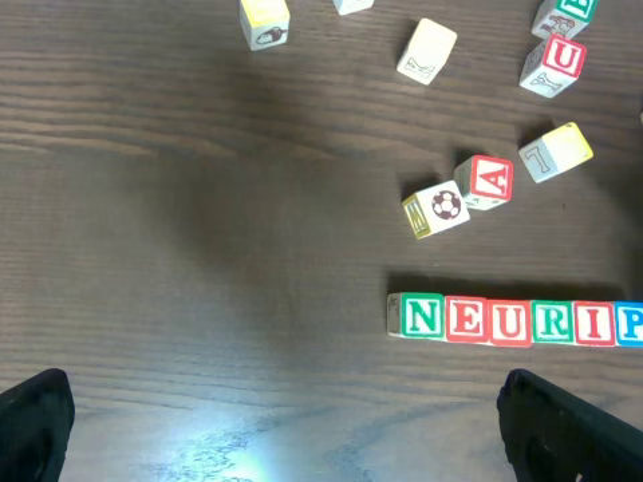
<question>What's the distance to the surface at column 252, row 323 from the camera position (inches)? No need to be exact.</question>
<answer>12</answer>
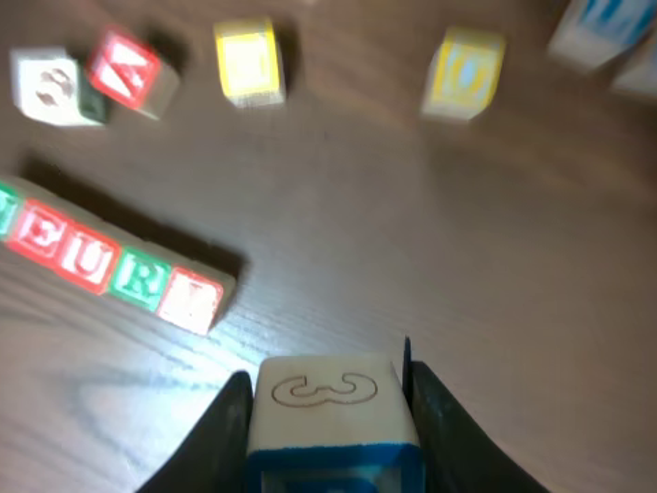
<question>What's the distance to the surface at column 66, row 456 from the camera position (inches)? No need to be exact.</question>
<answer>11</answer>
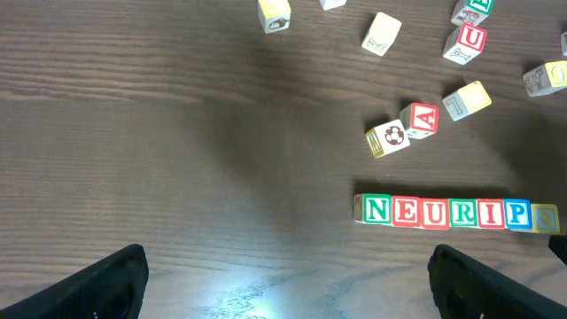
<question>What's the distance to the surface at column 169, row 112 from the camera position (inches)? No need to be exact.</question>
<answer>12</answer>
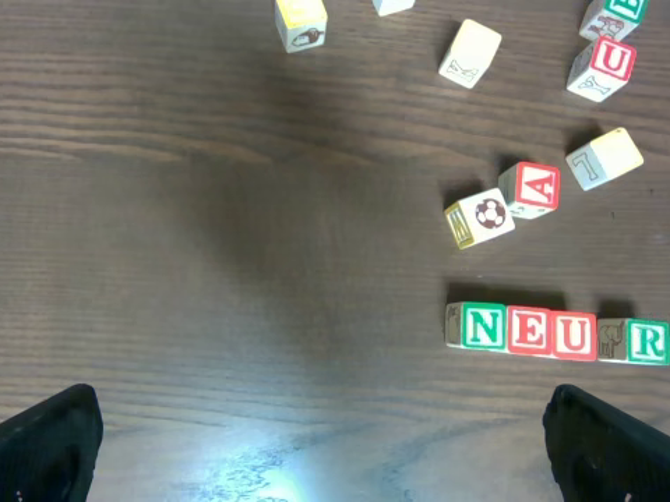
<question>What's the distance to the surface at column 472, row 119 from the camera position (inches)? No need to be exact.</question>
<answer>14</answer>
